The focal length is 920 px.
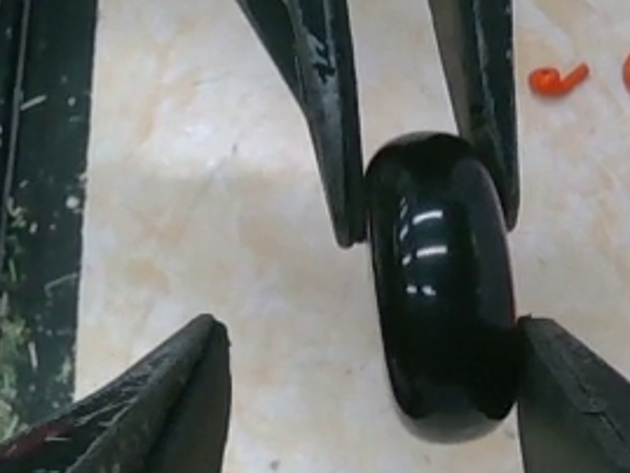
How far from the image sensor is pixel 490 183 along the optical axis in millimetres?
139

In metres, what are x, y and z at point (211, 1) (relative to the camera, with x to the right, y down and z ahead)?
(-0.053, -0.122, 0.480)

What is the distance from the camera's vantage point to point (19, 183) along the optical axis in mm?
452

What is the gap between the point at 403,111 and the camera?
17.84 inches

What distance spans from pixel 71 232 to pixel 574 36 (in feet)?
0.887

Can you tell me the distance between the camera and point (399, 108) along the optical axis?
1.489 feet

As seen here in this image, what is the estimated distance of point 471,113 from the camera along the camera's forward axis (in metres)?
0.148

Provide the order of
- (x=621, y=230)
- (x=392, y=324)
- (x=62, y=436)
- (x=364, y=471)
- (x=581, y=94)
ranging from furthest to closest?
(x=581, y=94) > (x=621, y=230) > (x=364, y=471) > (x=392, y=324) > (x=62, y=436)

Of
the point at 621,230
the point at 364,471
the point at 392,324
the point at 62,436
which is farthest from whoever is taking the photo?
the point at 621,230

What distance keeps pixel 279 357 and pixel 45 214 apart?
0.133 metres

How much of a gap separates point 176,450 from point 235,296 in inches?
11.90

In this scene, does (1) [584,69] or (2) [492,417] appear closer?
(2) [492,417]

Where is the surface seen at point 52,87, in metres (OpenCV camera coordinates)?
(-0.130, -0.075, 0.471)

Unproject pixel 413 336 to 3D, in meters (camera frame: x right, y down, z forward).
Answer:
(0.015, 0.015, 0.135)

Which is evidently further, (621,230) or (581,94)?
(581,94)

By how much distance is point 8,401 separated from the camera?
0.419 metres

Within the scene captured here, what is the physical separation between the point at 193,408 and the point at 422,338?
0.111ft

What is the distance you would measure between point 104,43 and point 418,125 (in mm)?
164

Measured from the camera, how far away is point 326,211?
0.434m

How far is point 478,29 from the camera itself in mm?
142

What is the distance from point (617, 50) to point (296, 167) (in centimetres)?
17.8

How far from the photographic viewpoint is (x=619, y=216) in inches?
16.87
